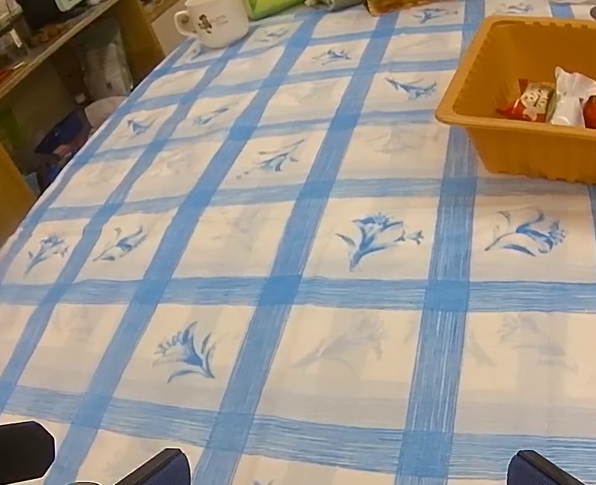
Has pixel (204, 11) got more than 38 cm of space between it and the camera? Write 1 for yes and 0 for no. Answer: 1
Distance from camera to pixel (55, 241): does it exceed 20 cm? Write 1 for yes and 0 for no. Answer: 1
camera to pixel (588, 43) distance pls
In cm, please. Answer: 47.2
